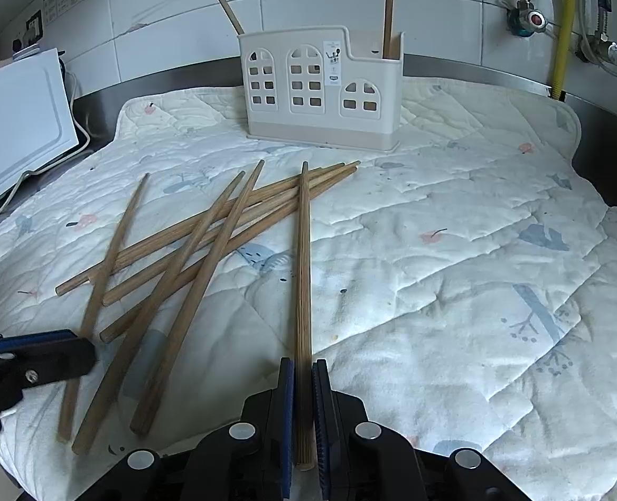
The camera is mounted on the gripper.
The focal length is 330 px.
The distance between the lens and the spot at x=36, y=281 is 18 centimeters.
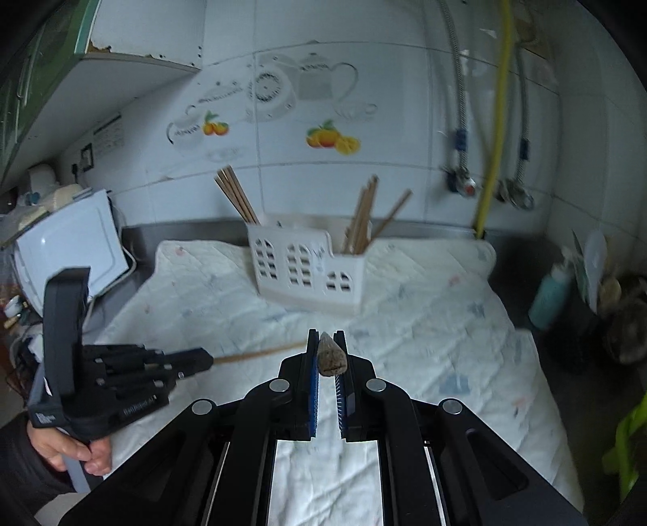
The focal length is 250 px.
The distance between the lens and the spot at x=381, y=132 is 39 centimeters.
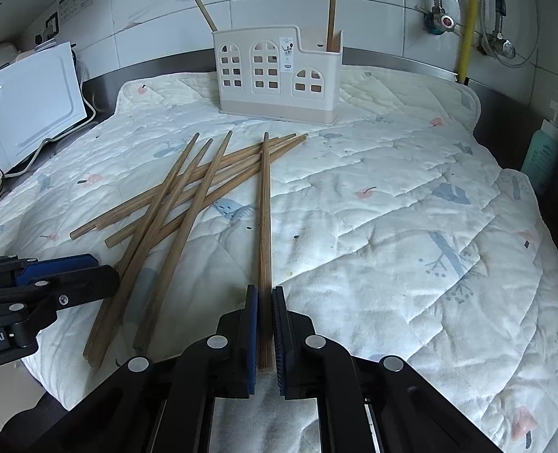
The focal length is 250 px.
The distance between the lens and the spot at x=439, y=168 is 24 centimeters.
